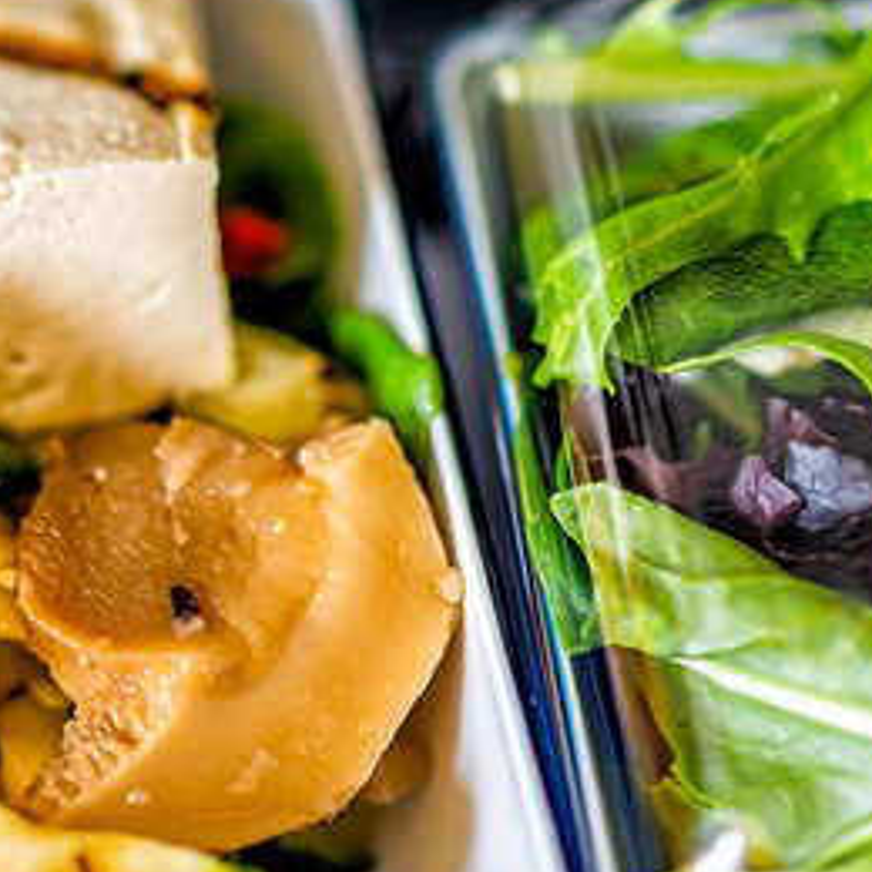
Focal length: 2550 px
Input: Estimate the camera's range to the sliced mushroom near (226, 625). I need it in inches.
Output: 7.9 inches
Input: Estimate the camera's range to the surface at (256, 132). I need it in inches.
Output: 9.7 inches
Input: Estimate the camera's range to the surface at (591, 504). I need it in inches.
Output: 7.9 inches
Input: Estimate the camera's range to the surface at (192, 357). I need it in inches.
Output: 8.9 inches
